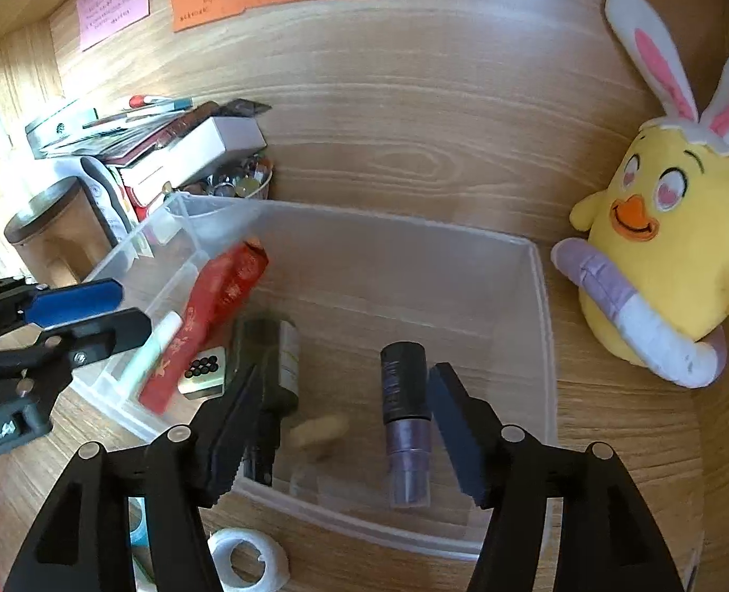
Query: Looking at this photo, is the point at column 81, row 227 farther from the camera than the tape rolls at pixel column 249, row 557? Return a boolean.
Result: true
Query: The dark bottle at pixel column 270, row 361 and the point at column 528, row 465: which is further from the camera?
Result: dark bottle at pixel column 270, row 361
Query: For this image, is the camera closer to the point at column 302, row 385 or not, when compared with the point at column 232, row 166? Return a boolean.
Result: true
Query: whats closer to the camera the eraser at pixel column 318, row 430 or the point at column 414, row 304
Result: eraser at pixel column 318, row 430
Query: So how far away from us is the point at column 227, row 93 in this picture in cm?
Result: 25.5
